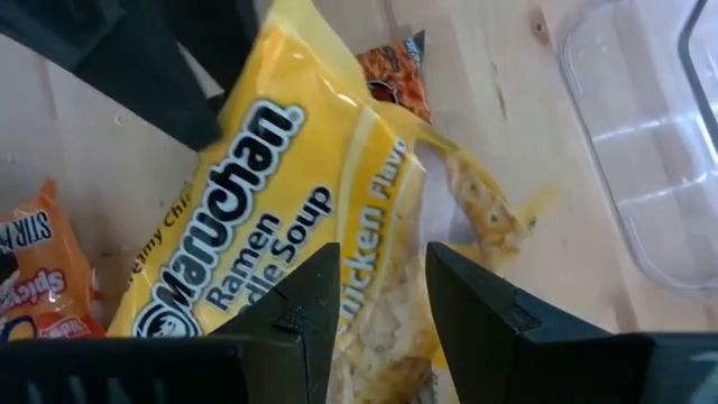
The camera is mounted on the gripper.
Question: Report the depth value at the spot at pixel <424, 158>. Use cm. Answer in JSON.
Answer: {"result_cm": 11.7}

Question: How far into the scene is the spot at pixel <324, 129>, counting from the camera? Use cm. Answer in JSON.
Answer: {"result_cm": 11.2}

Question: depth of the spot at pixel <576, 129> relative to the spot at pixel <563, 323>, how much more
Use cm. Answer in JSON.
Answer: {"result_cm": 11.5}

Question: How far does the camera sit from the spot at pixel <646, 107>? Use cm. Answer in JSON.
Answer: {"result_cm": 17.5}

